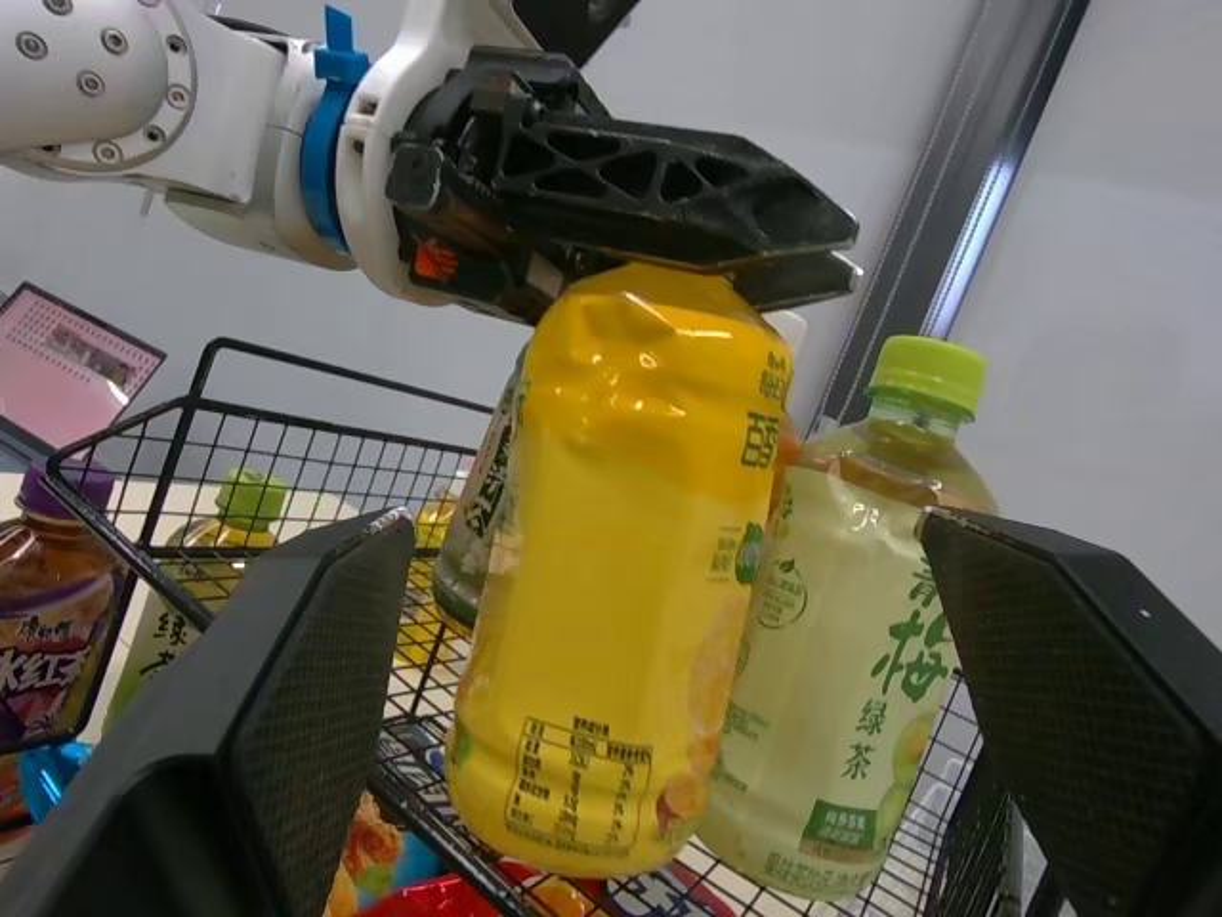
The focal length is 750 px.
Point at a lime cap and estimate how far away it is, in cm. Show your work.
Position in the image: (930, 367)
Edge pixels: (876, 362), (983, 383)
Size in the image = sqrt((983 - 876)**2 + (383 - 362)**2) = 109 px
True size ~ 2.9 cm
Depth = focal length * true size / size in the image = 750 * 2.9 / 109 = 20.0 cm
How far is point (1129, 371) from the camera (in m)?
0.675
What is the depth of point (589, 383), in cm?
12.9
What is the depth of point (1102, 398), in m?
0.683
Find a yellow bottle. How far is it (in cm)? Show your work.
Position in the image: (655, 377)
Edge pixels: (557, 871), (679, 274)
Size in the image = sqrt((679 - 557)**2 + (871 - 274)**2) = 609 px
True size ~ 10.8 cm
Depth = focal length * true size / size in the image = 750 * 10.8 / 609 = 13.3 cm
